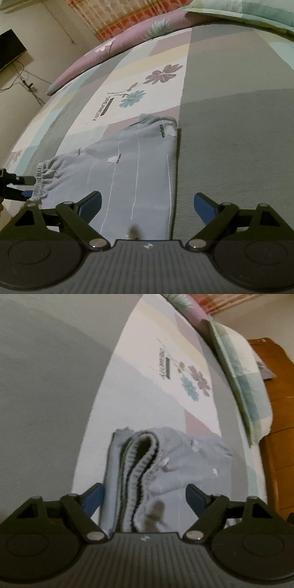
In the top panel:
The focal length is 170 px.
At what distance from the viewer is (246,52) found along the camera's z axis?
30.8 cm

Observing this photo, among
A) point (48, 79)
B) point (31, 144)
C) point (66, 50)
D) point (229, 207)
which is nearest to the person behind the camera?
point (229, 207)

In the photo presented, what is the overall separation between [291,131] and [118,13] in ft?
8.78

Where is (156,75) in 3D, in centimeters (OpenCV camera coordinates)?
(2.6, -19.6, 43.0)

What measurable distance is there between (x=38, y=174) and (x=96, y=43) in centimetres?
283.4

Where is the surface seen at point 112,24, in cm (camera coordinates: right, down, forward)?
(-53.9, -189.4, 202.1)

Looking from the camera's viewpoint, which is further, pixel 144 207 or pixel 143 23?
pixel 143 23

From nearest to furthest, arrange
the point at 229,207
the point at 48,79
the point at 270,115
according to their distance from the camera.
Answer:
the point at 229,207, the point at 270,115, the point at 48,79

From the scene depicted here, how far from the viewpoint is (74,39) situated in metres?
2.14

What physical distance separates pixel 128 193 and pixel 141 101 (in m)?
0.22

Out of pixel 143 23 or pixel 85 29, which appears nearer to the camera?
pixel 143 23

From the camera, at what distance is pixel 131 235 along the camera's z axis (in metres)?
0.17

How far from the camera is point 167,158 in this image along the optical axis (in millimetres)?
221

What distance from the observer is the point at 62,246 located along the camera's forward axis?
4.8 cm

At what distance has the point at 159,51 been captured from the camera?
0.57m

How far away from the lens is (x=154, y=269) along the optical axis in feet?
0.14

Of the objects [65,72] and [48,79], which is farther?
[48,79]

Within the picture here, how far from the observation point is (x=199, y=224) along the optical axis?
149 millimetres

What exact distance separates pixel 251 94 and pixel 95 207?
0.27 meters

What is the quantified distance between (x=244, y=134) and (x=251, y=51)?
0.942ft

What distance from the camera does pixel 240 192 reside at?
14.7 centimetres

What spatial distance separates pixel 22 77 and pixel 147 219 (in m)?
2.15

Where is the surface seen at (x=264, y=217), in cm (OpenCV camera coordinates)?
(6.3, 3.7, 6.7)
